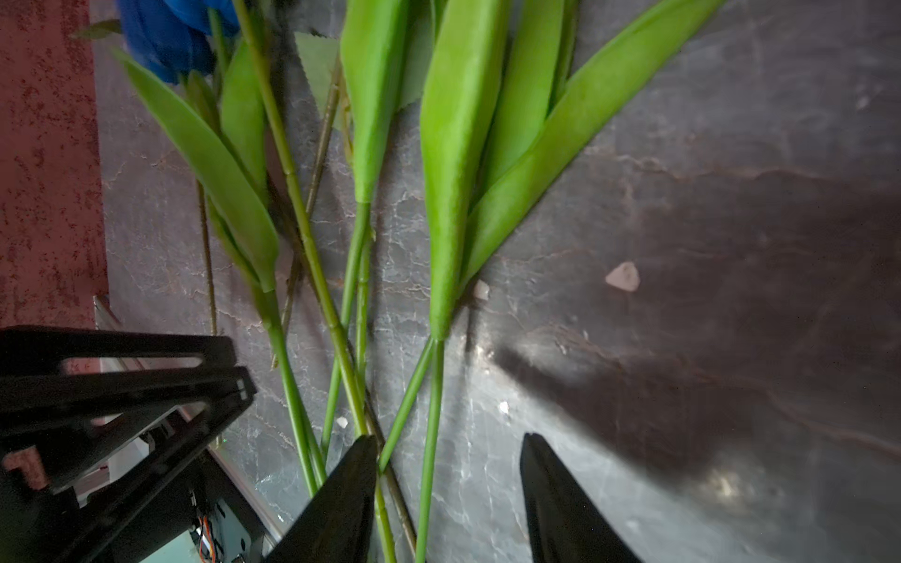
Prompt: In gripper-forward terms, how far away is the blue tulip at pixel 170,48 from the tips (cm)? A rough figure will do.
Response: 12 cm.

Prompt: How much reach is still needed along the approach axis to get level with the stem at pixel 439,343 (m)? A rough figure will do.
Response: 0.03 m.

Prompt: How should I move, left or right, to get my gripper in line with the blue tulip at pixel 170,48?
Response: Left.

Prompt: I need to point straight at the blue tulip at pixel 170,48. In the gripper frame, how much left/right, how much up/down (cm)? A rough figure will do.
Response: 13 cm left; 11 cm up.

